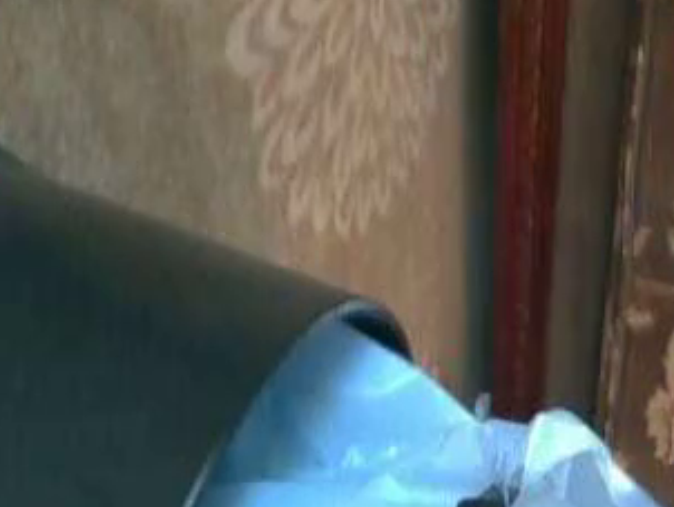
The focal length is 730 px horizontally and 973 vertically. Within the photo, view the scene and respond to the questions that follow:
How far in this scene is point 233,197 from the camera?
643 millimetres

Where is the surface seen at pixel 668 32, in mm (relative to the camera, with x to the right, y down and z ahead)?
(333, -168, 689)

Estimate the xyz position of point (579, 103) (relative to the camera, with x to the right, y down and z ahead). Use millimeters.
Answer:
(294, -137, 851)

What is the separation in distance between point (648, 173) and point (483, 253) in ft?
1.32

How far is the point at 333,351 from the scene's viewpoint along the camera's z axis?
0.29 m

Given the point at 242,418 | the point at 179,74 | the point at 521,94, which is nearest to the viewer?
the point at 242,418

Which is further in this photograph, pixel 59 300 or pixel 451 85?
pixel 451 85

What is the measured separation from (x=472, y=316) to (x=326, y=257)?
44.1cm

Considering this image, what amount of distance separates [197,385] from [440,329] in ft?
2.66

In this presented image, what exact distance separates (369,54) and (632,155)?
0.975 feet

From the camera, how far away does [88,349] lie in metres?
0.28

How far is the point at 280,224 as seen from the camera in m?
0.70

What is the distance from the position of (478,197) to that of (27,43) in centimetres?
73.5

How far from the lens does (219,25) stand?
0.60 meters

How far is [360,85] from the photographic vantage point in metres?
0.77

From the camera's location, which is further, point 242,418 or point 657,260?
point 657,260

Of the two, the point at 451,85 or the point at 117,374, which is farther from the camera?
the point at 451,85

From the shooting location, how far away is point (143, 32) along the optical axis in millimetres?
542

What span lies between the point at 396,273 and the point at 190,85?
1.271ft

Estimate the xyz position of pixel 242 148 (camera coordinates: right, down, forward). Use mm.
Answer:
(-76, -66, 641)

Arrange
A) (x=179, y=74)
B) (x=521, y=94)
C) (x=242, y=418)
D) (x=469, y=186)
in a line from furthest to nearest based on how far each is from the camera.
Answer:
(x=469, y=186) > (x=521, y=94) > (x=179, y=74) > (x=242, y=418)

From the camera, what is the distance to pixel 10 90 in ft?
1.53

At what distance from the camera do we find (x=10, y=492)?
0.875 ft
